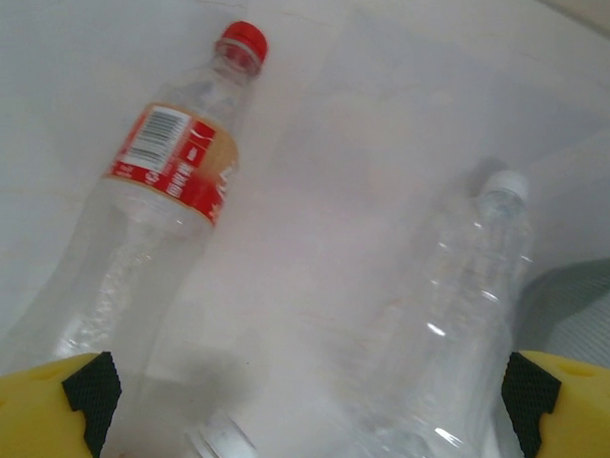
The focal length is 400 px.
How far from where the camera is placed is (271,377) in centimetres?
23.1

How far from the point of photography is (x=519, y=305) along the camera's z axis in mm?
291

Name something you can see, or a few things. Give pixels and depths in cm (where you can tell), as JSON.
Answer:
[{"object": "red-capped clear plastic bottle", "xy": [161, 226]}, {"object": "shiny printed label", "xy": [176, 161], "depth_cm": 18.3}]

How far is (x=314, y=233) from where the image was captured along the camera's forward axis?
260 mm

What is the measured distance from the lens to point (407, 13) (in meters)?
0.33

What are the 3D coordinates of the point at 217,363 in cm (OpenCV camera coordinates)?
(-5.0, 7.6, 22.4)

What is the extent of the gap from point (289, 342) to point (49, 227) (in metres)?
0.15

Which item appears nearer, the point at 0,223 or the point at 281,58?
the point at 0,223

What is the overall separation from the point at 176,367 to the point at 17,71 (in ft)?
0.64

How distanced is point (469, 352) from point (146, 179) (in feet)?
0.61

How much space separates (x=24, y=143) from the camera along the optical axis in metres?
0.22

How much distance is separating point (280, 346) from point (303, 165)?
0.389 feet

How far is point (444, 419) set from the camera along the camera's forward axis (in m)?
0.19

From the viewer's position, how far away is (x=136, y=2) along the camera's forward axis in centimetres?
25.9

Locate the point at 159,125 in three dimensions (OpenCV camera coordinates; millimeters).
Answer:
(-70, -50, 187)

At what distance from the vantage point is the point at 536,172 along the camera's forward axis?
0.33 m

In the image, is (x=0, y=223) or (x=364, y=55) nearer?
(x=0, y=223)

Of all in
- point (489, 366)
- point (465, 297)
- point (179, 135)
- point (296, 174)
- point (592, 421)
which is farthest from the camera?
point (296, 174)
